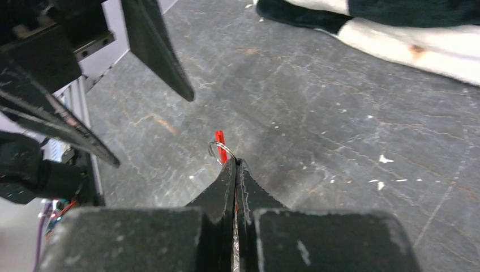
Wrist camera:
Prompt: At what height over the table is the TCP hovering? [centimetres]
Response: About 13.0 cm.

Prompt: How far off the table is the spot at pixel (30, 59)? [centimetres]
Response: About 21.0 cm.

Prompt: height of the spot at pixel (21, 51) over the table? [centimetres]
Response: About 21.7 cm.

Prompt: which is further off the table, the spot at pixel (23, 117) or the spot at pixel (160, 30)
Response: The spot at pixel (23, 117).

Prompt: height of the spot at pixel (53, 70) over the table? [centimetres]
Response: About 19.5 cm.

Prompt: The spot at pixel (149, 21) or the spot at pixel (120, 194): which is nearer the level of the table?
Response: The spot at pixel (120, 194).

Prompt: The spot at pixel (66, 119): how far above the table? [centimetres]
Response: About 19.0 cm.

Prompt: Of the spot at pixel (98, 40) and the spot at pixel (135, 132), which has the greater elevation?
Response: The spot at pixel (98, 40).

